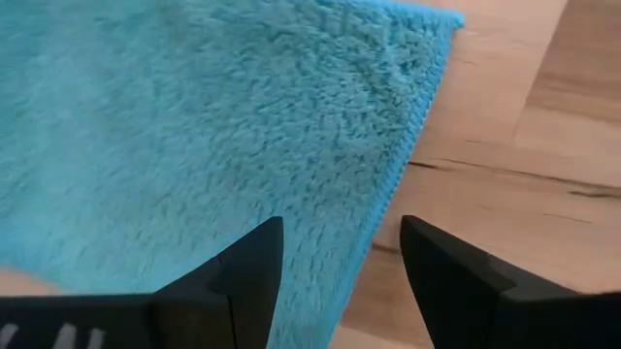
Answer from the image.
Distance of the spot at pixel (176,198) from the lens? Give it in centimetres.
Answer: about 12.7 cm
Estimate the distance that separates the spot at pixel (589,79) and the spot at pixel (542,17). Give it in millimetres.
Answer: about 23 mm
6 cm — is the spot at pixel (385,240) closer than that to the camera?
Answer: no
